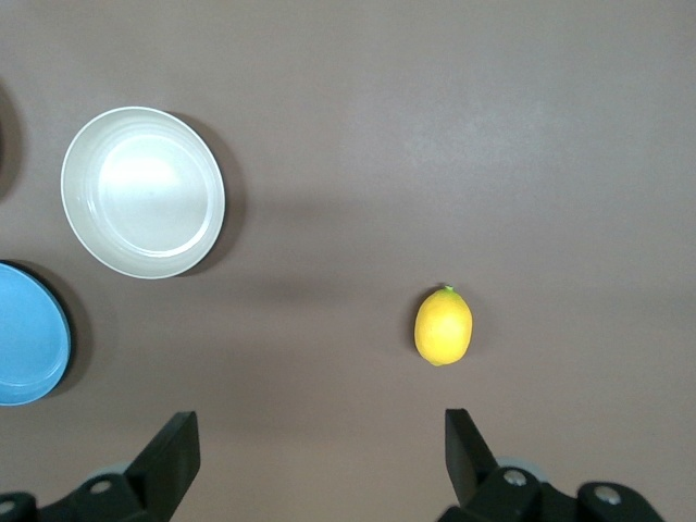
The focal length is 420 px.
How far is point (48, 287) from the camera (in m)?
0.545
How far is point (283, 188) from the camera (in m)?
0.495
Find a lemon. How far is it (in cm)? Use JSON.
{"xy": [443, 320], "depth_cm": 45.3}
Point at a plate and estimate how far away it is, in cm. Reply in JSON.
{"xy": [141, 179], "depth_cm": 50.0}
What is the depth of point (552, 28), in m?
0.438
